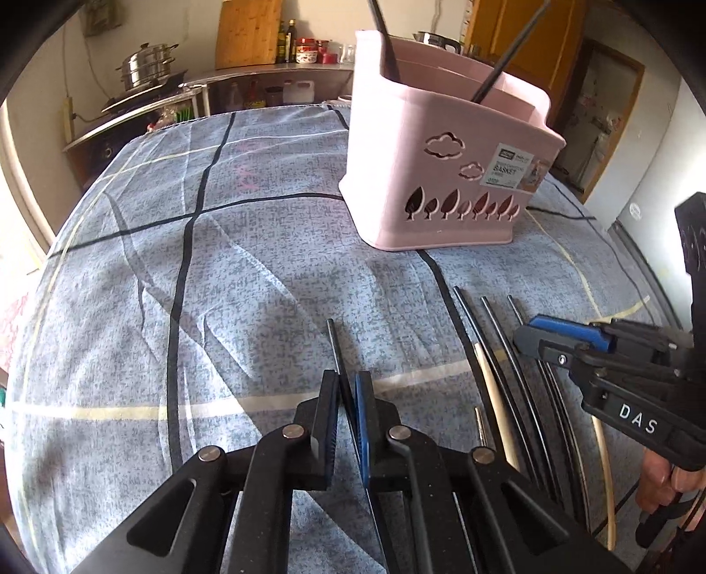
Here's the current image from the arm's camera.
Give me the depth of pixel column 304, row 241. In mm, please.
approx. 174 millimeters

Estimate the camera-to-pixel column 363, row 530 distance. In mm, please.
approx. 88 millimeters

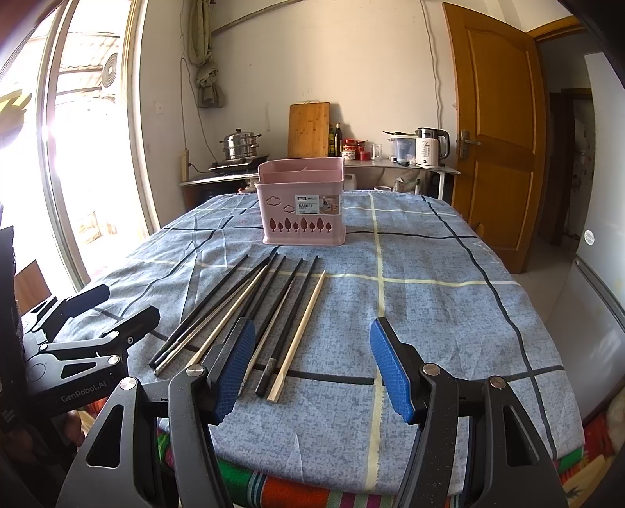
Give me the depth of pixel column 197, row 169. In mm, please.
approx. 1634 millimeters

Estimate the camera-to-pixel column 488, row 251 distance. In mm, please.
approx. 345 millimeters

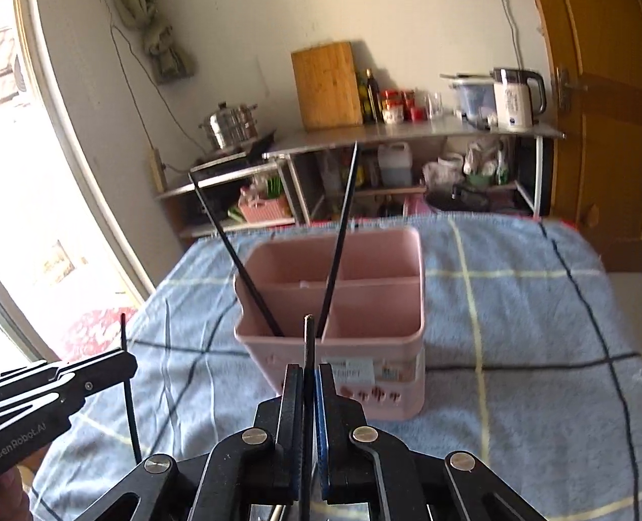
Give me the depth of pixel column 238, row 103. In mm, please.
approx. 1550 millimeters

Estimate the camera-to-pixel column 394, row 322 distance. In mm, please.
approx. 241 millimeters

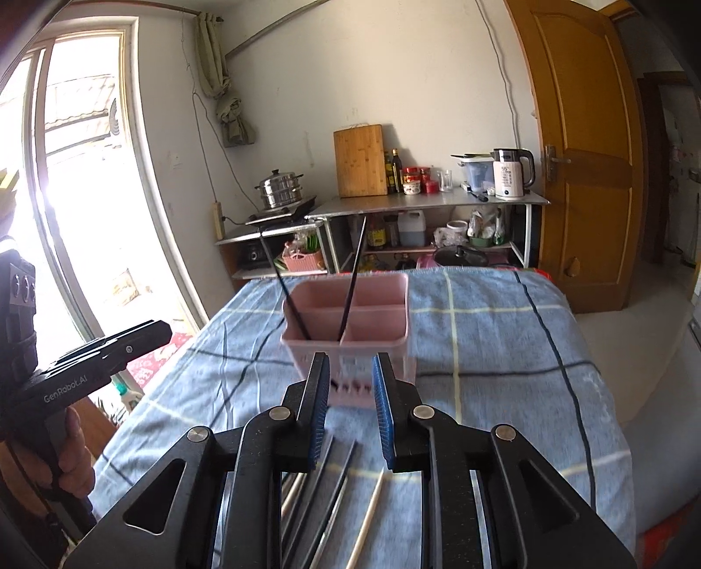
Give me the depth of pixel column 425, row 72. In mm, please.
approx. 1130 millimeters

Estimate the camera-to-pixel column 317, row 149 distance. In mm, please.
approx. 1561 millimeters

